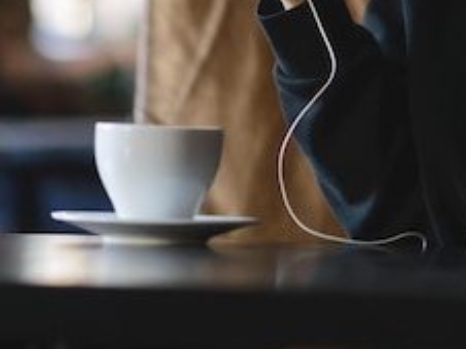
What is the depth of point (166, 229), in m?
2.28
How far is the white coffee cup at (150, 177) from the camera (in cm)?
231.3
